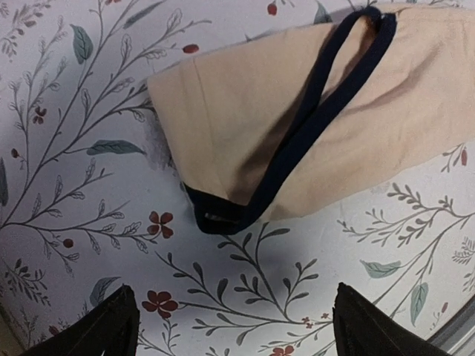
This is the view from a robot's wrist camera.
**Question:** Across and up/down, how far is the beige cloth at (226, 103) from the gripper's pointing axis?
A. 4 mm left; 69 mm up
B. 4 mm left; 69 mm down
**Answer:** A

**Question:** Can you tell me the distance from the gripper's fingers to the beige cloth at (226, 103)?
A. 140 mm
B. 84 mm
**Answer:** B

